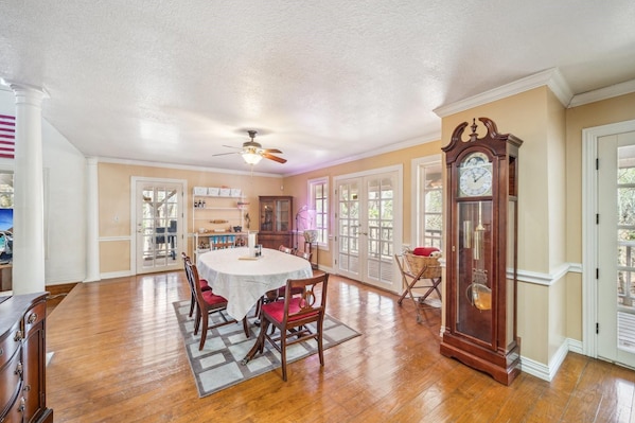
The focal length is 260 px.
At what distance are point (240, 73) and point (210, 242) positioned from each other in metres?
4.87

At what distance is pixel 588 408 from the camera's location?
1732mm

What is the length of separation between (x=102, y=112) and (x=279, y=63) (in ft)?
7.76

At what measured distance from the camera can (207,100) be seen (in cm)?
257

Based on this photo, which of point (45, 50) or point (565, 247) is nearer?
point (45, 50)

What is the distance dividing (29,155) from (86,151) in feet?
10.4

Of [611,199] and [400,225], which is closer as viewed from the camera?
[611,199]

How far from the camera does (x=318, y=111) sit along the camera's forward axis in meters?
2.86

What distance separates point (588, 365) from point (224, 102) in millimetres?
4131

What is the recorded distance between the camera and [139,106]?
9.06 ft

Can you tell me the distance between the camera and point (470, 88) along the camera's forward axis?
2.28 meters

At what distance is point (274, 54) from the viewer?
6.00 ft

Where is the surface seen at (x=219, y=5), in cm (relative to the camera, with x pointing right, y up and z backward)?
(-51, 108, -140)

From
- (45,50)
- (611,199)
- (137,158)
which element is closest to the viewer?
(45,50)

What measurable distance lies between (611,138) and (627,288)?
1322mm

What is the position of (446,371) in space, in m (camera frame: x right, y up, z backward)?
(1.10, -1.36, -2.16)

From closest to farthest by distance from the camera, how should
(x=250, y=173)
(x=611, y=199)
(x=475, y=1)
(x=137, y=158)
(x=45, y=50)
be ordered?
(x=475, y=1) → (x=45, y=50) → (x=611, y=199) → (x=137, y=158) → (x=250, y=173)

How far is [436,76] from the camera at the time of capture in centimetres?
210

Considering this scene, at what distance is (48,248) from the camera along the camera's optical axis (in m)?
4.81

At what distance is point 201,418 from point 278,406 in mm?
493

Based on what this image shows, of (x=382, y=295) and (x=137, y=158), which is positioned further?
(x=137, y=158)

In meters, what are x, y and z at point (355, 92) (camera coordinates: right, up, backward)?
(0.35, 1.08, -2.40)

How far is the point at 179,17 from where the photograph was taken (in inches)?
58.7
